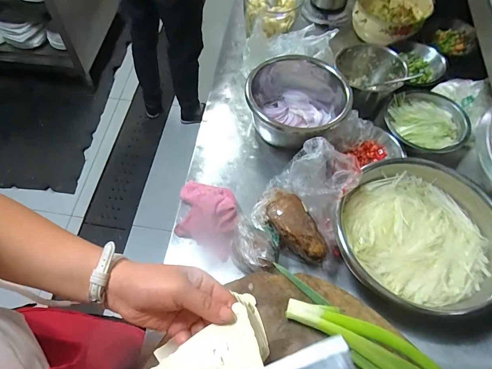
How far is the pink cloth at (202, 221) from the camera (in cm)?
60.5
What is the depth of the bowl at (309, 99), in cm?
68.0
